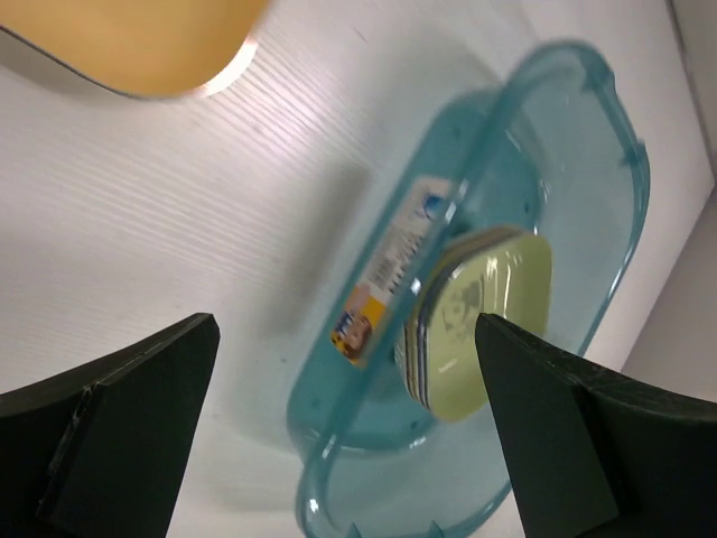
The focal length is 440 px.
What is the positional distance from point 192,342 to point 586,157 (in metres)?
0.357

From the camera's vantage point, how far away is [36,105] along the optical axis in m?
0.184

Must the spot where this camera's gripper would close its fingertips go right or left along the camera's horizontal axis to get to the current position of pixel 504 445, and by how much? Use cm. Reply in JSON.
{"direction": "right", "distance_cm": 4.7}

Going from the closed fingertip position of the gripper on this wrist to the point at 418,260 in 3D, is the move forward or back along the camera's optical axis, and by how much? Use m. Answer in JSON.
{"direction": "forward", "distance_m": 0.093}

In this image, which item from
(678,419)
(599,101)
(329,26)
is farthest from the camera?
(599,101)

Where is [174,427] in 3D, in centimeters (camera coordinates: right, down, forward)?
(-5.0, 4.1, 11.7)

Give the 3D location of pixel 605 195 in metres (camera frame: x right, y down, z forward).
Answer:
(0.217, -0.071, 0.387)

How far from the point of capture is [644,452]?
6.3 cm

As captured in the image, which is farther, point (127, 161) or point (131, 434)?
point (127, 161)

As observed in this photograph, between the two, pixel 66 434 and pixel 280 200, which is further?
pixel 280 200

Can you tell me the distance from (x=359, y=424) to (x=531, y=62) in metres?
0.293

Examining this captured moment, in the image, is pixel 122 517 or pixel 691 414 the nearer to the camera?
pixel 691 414

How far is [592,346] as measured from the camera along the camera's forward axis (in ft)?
2.015

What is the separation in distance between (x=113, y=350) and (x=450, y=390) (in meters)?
0.249

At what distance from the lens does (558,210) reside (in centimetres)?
42.5

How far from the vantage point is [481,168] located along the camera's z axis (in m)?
0.247

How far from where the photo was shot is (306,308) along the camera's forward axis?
300mm

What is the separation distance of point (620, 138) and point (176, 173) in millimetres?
314

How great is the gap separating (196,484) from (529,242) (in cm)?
29.3

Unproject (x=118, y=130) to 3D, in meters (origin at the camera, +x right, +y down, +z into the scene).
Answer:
(-0.115, -0.068, 0.204)

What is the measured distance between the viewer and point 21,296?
20.2 cm

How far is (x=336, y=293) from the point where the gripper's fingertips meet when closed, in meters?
0.162

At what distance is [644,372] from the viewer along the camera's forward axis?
76.6cm

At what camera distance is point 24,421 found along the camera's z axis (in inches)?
2.59

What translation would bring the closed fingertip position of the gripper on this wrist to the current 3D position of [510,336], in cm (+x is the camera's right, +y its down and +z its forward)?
(4.7, 0.1, -3.0)

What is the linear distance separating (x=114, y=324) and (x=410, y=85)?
234 millimetres

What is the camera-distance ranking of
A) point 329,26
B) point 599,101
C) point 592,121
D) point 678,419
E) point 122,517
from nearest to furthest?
point 678,419, point 122,517, point 329,26, point 599,101, point 592,121
